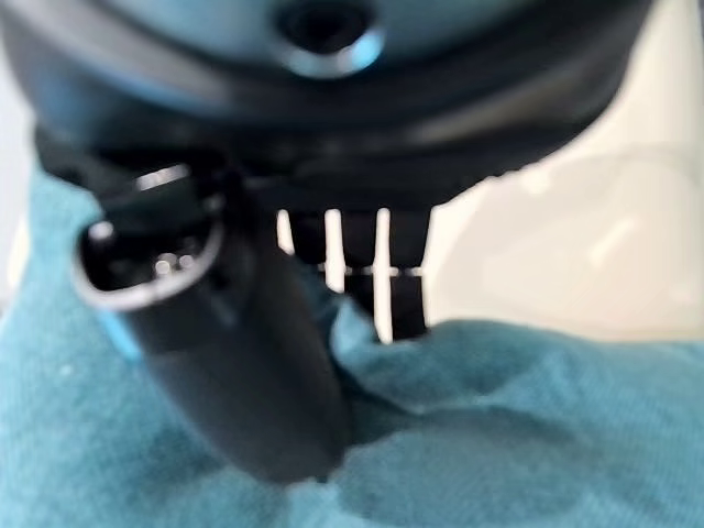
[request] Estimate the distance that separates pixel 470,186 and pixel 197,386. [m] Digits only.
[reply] 0.072
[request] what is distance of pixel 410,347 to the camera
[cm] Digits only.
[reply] 11.1
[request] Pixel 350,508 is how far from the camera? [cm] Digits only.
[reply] 10.2
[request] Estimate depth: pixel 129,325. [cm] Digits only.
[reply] 5.8
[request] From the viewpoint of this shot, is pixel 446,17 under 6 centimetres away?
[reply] yes
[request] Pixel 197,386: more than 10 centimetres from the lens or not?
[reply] no
